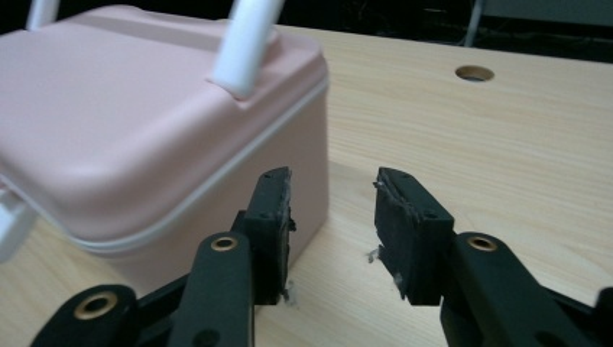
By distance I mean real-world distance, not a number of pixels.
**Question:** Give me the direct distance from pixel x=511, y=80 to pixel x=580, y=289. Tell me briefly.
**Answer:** approx 293mm

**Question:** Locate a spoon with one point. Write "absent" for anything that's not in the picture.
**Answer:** absent

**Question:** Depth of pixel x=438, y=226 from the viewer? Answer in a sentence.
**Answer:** Pixel x=438, y=226 sits about 72mm away.

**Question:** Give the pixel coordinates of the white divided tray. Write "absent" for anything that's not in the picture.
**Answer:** absent

